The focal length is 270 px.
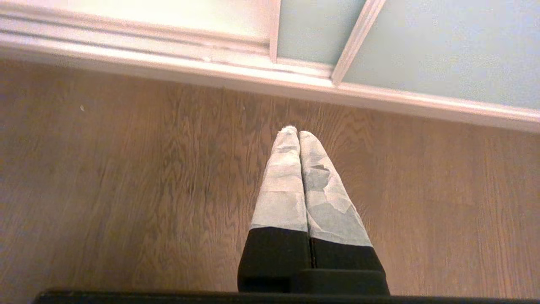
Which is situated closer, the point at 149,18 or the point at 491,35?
the point at 491,35

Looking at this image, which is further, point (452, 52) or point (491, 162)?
point (491, 162)

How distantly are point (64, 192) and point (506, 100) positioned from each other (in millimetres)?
1040

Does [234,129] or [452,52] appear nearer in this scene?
[452,52]

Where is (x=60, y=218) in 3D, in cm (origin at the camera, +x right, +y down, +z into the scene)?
(-48.4, 15.0, 61.7)

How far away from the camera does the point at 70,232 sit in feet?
2.01

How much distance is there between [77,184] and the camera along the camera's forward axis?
0.64 m

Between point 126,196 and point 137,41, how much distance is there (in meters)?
0.37

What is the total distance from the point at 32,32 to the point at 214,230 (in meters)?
0.64

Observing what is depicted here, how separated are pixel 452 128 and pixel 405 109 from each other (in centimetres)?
14.1

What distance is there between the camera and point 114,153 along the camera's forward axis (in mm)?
657

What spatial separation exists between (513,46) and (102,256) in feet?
2.95

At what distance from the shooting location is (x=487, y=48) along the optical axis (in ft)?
1.53

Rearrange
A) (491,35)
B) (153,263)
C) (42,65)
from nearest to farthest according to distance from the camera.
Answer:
(491,35)
(153,263)
(42,65)

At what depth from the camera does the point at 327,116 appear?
69.8 centimetres

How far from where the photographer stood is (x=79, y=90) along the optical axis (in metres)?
0.69

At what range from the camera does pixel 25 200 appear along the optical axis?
622 millimetres

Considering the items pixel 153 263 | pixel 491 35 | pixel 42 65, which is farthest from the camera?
pixel 42 65

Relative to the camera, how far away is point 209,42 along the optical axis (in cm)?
65.6

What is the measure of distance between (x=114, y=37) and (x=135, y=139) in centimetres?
24.7

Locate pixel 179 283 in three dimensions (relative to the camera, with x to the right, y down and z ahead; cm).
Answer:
(-20.2, 28.8, 59.7)

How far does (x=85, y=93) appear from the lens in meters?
0.69

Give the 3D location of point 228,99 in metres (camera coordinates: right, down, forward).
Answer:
(-0.110, -0.137, 0.702)
